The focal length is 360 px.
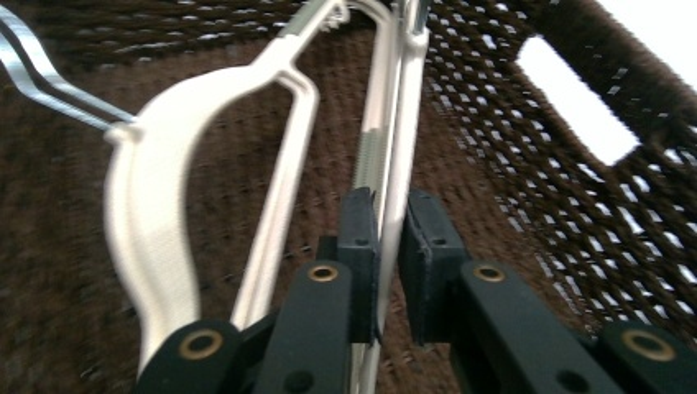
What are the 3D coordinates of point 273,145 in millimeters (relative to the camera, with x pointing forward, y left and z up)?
(241, 51, 35)

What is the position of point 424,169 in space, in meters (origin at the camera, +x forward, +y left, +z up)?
(0.246, -0.052, 0.019)

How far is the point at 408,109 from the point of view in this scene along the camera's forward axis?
0.276 ft

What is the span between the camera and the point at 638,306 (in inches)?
6.93

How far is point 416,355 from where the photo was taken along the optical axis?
193 millimetres

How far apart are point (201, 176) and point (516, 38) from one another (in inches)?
8.01

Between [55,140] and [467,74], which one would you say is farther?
[467,74]

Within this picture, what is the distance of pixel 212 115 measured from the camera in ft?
0.54

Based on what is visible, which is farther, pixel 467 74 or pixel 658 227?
pixel 467 74

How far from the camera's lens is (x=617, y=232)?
0.575ft

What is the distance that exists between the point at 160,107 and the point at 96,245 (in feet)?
0.32

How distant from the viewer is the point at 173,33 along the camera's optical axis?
0.839ft

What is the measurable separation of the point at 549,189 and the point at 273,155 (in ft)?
0.56

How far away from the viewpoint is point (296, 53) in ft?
0.70

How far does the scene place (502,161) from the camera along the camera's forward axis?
0.762ft

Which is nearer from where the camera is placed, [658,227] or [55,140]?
[658,227]

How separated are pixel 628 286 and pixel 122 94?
1.062 ft

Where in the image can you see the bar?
(388,166)

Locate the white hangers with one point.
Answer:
[163,204]
